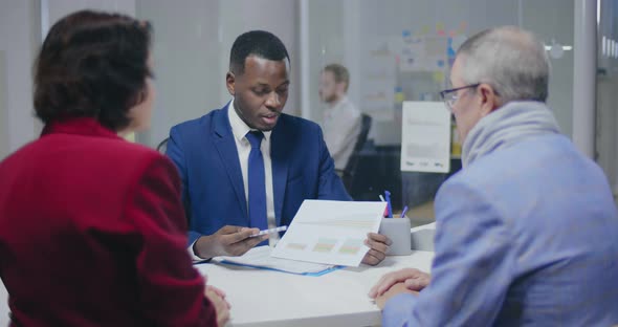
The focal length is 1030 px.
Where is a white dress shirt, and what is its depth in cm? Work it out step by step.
Location: (243, 167)
Edge pixels: (233, 100), (270, 244)
Size in pixels = √((270 - 233)² + (244 - 100)²) = 149 px
True size ≈ 39.3 cm
Depth = focal length · true size / size in pixels = 1030 · 39.3 / 149 = 271.7 cm
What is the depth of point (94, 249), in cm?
167.8
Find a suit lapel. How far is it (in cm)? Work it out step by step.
Location: (229, 155)
Edge pixels: (219, 112), (246, 218)
Size in pixels = √((246 - 219)² + (218 - 112)²) = 109 px
True size ≈ 28.5 cm
Depth = focal length · true size / size in pixels = 1030 · 28.5 / 109 = 269.3 cm
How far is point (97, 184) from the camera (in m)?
1.679
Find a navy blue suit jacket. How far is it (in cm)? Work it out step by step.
Location: (225, 175)
Edge pixels: (179, 171), (332, 169)
Size in pixels = √((332 - 179)² + (171 - 169)²) = 153 px
True size ≈ 40.0 cm
Depth = focal length · true size / size in pixels = 1030 · 40.0 / 153 = 269.3 cm
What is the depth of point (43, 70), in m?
1.765
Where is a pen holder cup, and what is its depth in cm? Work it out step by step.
Location: (397, 235)
Edge pixels: (392, 218), (403, 255)
Size in pixels = √((403 - 392)² + (255 - 218)²) = 39 px
True size ≈ 9.3 cm
Depth = focal length · true size / size in pixels = 1030 · 9.3 / 39 = 245.6 cm
